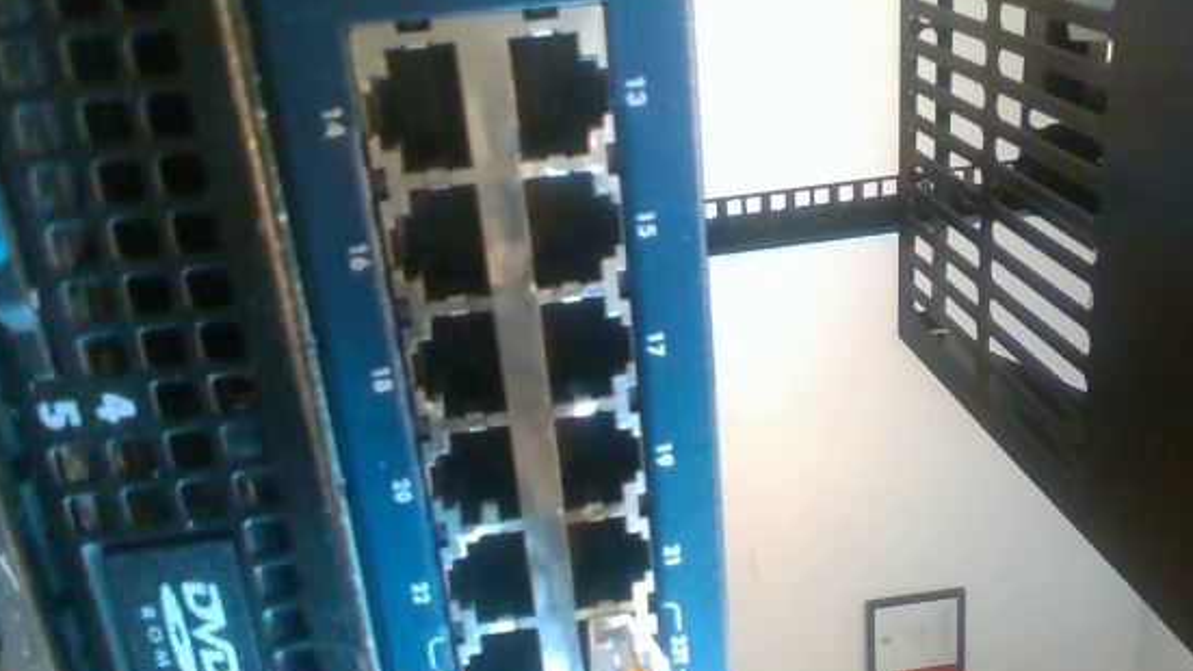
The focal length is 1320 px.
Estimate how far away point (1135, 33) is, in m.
0.357
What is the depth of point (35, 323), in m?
0.128
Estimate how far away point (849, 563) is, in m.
3.643
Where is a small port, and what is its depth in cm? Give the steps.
Position in the image: (564, 89)
Edge pixels: (555, 33), (567, 154)
Size in the image = sqrt((567 - 555)**2 + (154 - 33)**2) = 122 px
True size ~ 1.2 cm
Distance from the camera = focal length * true size / size in the image = 1320 * 1.2 / 122 = 13.0 cm
